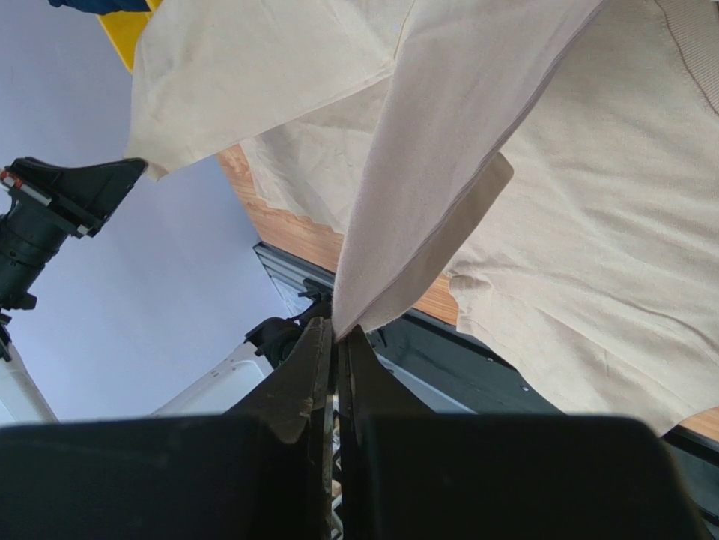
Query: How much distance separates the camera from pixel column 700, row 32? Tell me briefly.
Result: Measured from the camera, pixel column 700, row 32 is 0.198 metres away.
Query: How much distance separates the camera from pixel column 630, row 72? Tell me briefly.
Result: Measured from the camera, pixel column 630, row 72 is 0.227 metres away.
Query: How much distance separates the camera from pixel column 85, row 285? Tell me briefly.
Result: Measured from the camera, pixel column 85, row 285 is 0.816 metres away.
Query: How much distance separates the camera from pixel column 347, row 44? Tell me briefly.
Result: Measured from the camera, pixel column 347, row 44 is 0.369 metres away.
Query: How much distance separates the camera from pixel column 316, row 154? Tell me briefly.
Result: Measured from the camera, pixel column 316, row 154 is 0.526 metres away.
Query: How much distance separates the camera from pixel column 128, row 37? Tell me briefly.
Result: Measured from the camera, pixel column 128, row 37 is 0.649 metres away.
